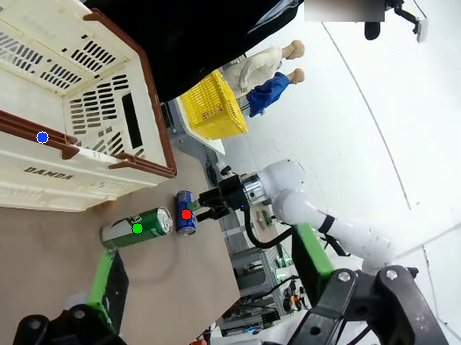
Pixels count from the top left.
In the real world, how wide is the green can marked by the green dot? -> 4.9 cm.
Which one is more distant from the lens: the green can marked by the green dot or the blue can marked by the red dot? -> The blue can.
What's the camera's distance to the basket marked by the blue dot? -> 25.1 cm.
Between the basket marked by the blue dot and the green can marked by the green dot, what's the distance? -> 33.9 cm.
